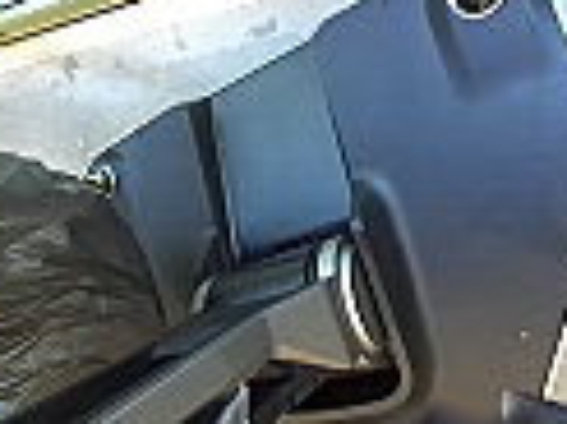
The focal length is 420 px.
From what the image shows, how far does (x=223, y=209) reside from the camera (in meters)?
0.586

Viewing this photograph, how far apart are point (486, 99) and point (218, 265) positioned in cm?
36.9

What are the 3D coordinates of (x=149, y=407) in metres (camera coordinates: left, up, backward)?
(0.068, -0.100, -0.218)

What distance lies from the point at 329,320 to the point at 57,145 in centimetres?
109.7

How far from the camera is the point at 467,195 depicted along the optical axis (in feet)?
1.292

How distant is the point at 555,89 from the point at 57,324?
0.454m

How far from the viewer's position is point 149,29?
3.266 ft

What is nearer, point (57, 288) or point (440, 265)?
point (57, 288)

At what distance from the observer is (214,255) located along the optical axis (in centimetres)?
55.7

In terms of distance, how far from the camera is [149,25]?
0.994 metres

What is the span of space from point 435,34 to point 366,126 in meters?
0.115

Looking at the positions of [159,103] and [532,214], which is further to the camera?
[159,103]

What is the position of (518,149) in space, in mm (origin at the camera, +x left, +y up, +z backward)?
(-220, 58, -373)

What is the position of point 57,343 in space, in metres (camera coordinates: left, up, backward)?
(0.162, -0.095, -0.314)

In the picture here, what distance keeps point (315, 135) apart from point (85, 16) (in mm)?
871

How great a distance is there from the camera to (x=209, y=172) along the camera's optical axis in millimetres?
597

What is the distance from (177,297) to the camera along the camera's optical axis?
55.0cm

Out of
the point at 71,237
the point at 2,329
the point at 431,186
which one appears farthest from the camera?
the point at 431,186

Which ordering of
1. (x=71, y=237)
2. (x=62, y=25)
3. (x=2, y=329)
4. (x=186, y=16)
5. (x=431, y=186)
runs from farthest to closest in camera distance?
1. (x=62, y=25)
2. (x=186, y=16)
3. (x=431, y=186)
4. (x=71, y=237)
5. (x=2, y=329)

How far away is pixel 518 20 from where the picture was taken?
37.3 cm

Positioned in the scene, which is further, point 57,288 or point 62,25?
point 62,25

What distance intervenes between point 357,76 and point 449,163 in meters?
0.144

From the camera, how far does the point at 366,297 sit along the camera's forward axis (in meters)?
0.393
